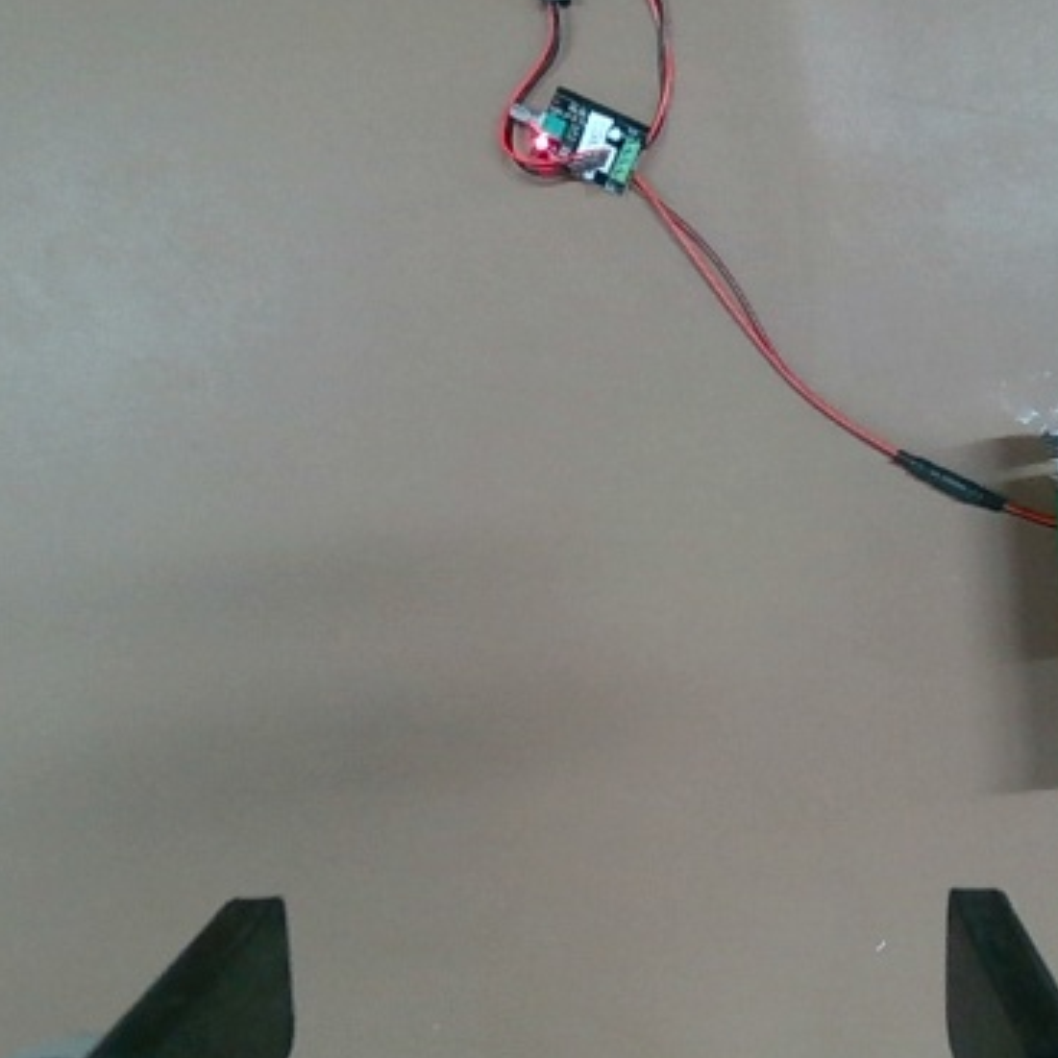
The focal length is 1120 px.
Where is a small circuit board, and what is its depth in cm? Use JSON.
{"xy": [592, 136], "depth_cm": 53.5}
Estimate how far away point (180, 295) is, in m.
0.559
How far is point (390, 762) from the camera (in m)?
0.594
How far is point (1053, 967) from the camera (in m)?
0.606
